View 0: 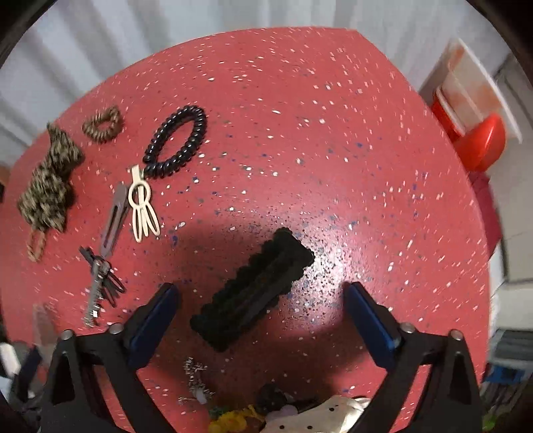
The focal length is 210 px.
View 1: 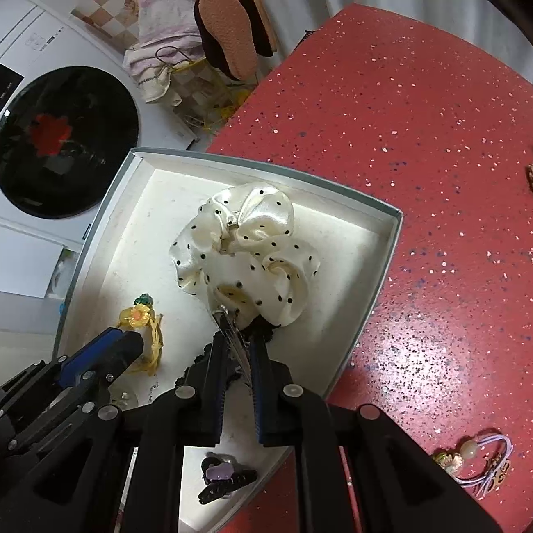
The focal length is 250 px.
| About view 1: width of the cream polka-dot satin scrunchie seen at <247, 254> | 77 millimeters. |
